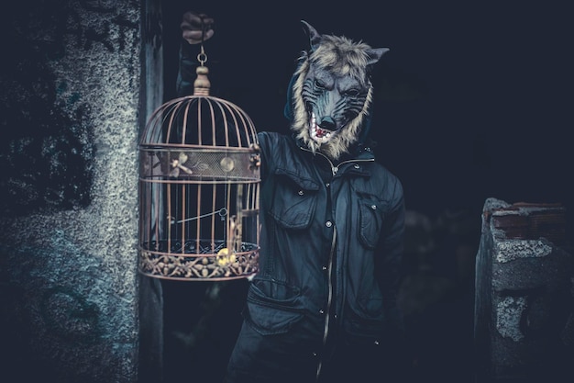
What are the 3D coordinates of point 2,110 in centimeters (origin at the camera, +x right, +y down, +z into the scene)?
(-139, -39, 291)

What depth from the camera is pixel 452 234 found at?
5.20 meters

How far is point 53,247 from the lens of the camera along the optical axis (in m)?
2.96

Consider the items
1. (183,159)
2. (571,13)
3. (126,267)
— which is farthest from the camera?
(571,13)

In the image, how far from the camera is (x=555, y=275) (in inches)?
132

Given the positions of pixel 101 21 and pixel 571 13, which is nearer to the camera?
pixel 101 21

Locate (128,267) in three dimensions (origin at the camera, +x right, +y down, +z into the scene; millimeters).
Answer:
(-793, 381, 2984)

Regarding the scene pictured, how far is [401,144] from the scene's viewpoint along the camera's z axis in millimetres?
5133

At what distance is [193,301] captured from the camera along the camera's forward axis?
171 inches

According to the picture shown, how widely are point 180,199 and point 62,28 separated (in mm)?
1431

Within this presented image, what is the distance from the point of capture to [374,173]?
3240mm

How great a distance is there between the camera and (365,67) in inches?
121

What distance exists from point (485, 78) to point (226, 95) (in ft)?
6.63

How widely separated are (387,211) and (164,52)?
170 centimetres

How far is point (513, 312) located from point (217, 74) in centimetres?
213

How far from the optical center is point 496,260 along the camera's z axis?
11.0 ft

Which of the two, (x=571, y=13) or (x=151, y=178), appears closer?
(x=151, y=178)

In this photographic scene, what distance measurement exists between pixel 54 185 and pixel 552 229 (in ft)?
8.92

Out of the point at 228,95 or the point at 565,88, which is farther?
the point at 228,95

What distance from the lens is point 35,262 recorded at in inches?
117

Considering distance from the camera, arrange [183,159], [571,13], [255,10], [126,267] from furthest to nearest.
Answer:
[255,10] → [571,13] → [126,267] → [183,159]

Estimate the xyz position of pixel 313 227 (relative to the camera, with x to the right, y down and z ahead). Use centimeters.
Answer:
(13, 18, 306)

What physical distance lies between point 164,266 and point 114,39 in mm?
1201
